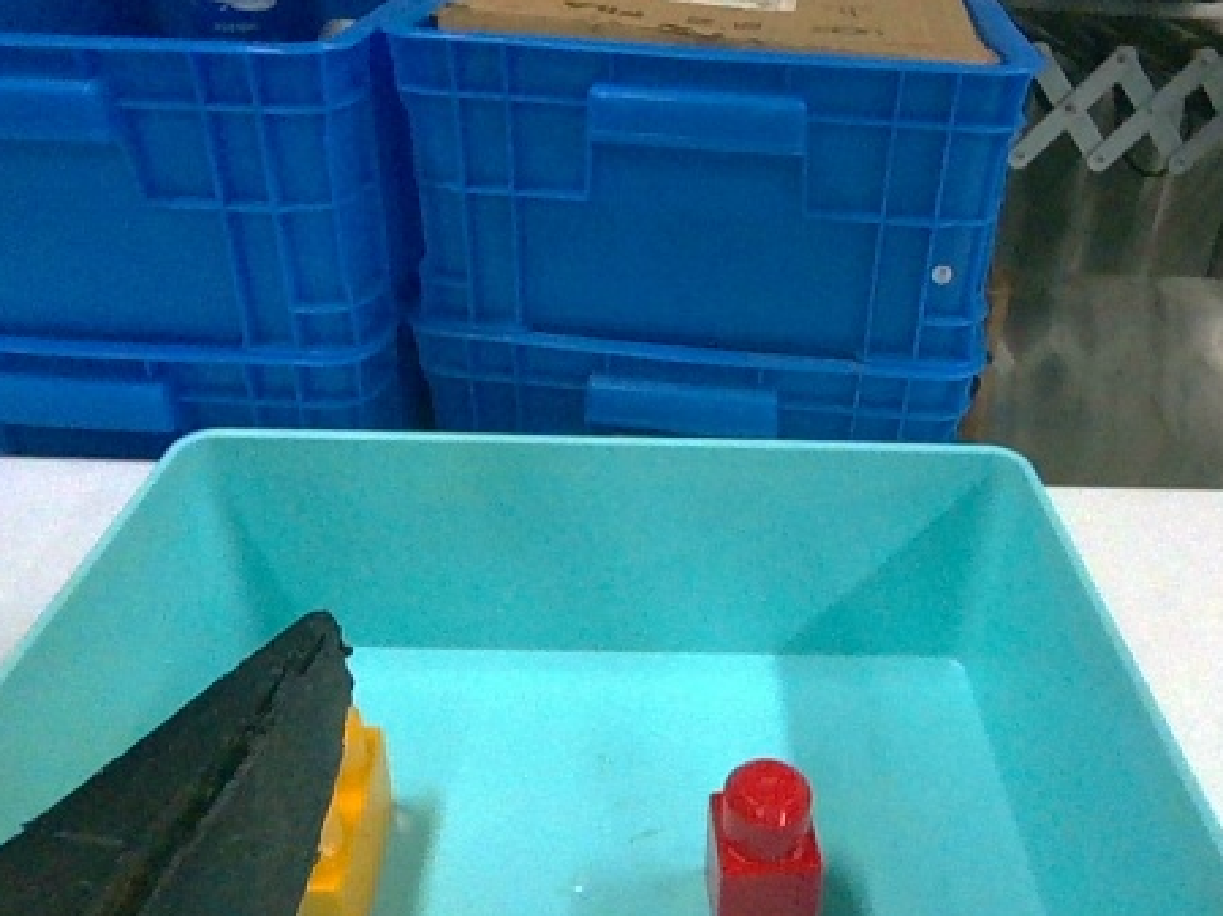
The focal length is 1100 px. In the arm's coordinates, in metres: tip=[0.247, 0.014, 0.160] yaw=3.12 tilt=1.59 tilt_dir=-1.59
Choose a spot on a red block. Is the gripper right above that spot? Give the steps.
Red block: pixel (765, 854)
Where the gripper would land: below the image
Gap right in the image ≈ 0.013 m
Gap up in the image ≈ 0.135 m
Image right, in the arm's axes = (cos(yaw), sin(yaw)) = (cos(3.12), sin(3.12)) = (-1.000, 0.022)
Image up, in the arm's axes = (-sin(yaw), cos(yaw)) = (-0.022, -1.000)
Move = gap right · image right + gap up · image up = 0.013 · (-1.000, 0.022) + 0.135 · (-0.022, -1.000) = (-0.016, -0.135) m
Target = tip + move = (0.247, 0.014) + (-0.016, -0.135) = (0.231, -0.121) m
Length of the move = √((-0.016)² + (-0.135)²) = 0.136 m
Lined up (within 0.02 m)? 0.136 ≥ 0.02, so no
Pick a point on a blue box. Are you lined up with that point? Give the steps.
Blue box: pixel (599, 523)
Where the gripper would land: below the image
Gap right in the image ≈ -0.047 m
Gap up in the image ≈ 0.264 m
Image right, in the arm's axes = (cos(yaw), sin(yaw)) = (cos(3.12), sin(3.12)) = (-1.000, 0.022)
Image up, in the arm's axes = (-sin(yaw), cos(yaw)) = (-0.022, -1.000)
Move = gap right · image right + gap up · image up = -0.047 · (-1.000, 0.022) + 0.264 · (-0.022, -1.000) = (0.041, -0.265) m
Target = tip + move = (0.247, 0.014) + (0.041, -0.265) = (0.288, -0.251) m
Length of the move = √(0.041² + (-0.265)²) = 0.268 m
Lined up (within 0.02 m)? 0.268 ≥ 0.02, so no
